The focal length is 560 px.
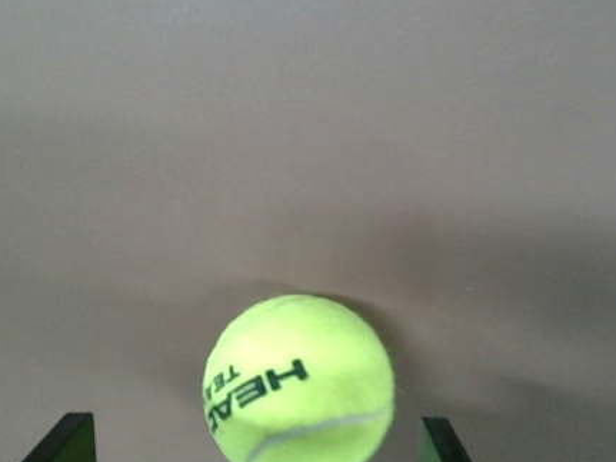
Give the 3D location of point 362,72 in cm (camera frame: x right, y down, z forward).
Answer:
(1.9, -5.4, 18.9)

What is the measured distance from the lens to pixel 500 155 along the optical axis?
0.619 ft

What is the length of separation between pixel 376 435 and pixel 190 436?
9.7cm

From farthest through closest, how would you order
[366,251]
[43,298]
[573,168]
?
[43,298], [366,251], [573,168]

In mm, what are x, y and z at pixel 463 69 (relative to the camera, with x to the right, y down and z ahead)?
(52, -54, 184)

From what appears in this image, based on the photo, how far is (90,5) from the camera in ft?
0.65

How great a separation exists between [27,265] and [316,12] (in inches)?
6.25

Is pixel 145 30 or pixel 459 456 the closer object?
pixel 459 456

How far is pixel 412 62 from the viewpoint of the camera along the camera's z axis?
0.19m

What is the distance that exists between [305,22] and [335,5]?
0.45 inches

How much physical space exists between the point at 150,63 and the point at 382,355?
13.3 cm

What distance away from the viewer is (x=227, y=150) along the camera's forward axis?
205 mm

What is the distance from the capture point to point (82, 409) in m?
0.25

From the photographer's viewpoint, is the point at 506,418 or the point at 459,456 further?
the point at 506,418

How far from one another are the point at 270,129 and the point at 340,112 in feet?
0.09

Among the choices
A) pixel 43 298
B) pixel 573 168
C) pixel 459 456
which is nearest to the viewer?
pixel 459 456

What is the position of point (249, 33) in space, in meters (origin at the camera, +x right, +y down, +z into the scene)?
(-0.021, -0.069, 0.192)

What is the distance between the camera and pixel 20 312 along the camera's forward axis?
9.48 inches

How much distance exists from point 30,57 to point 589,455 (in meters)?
0.26

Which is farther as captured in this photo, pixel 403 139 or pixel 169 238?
pixel 169 238

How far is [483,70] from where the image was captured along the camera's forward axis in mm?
183

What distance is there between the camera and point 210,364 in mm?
197

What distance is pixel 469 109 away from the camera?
0.19 meters
